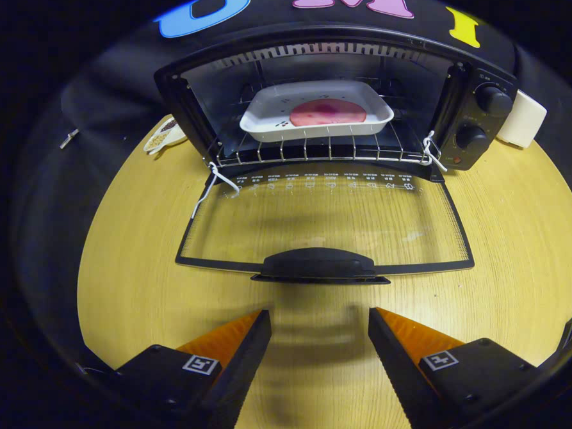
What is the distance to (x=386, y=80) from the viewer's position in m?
0.252

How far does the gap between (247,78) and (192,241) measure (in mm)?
287

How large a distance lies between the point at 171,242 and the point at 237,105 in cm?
23.4

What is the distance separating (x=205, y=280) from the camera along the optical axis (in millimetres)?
211

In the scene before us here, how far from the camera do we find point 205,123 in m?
0.199

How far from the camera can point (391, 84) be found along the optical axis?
253 millimetres

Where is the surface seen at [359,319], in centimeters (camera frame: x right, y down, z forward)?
(6.4, 10.9, 15.9)

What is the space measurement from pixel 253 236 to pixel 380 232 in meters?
0.134

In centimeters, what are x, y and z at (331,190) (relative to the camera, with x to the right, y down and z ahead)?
(5.1, -3.2, 23.3)

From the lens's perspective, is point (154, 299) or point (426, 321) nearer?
point (426, 321)

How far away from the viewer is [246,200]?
0.825ft

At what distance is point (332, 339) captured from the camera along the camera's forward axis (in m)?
0.154

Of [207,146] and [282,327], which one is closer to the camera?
[282,327]

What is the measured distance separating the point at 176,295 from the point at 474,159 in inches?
15.96

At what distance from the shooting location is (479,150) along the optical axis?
14.3 cm

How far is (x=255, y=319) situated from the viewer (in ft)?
0.435

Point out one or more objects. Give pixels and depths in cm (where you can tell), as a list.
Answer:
- oven door [324, 225]: 21.3 cm
- toaster oven [327, 73]
- small printed packet [164, 136]: 37.4 cm
- wire rack [321, 150]
- white tray [273, 116]: 21.3 cm
- wooden bench [512, 246]
